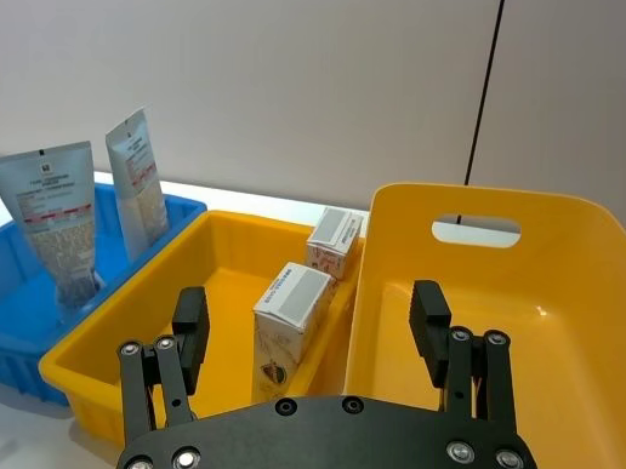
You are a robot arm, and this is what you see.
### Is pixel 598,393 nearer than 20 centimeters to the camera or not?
no

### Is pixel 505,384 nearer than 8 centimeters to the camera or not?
no

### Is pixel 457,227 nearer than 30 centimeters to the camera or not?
no

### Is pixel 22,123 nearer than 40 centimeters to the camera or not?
no

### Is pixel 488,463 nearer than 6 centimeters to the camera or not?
no

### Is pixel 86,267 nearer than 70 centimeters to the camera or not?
yes

